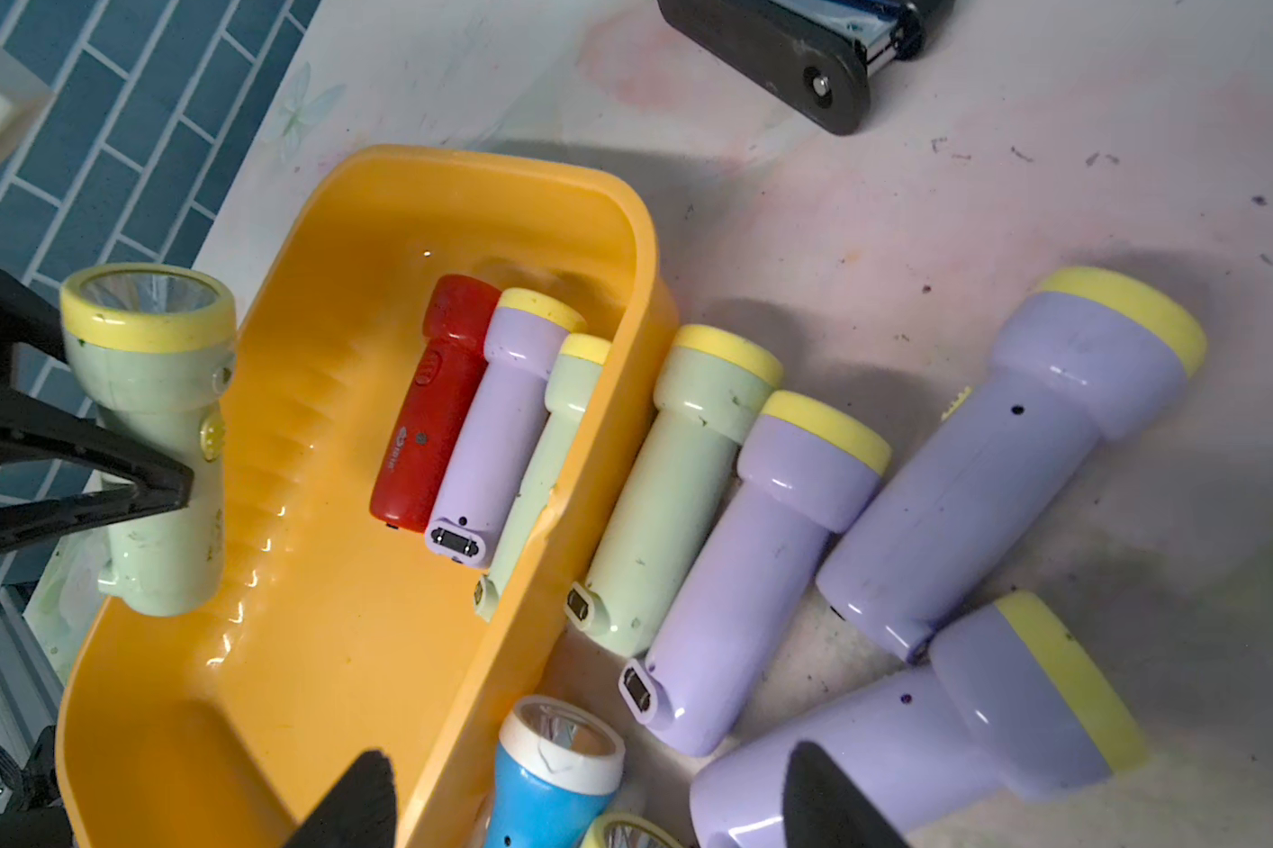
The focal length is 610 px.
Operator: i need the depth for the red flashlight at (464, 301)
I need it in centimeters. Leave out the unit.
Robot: 30.3
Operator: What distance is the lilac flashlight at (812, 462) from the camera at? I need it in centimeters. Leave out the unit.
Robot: 20.1
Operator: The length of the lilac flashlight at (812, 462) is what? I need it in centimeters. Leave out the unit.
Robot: 11.9
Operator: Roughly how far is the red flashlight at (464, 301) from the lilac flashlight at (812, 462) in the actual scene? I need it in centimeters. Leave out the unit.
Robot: 18.1
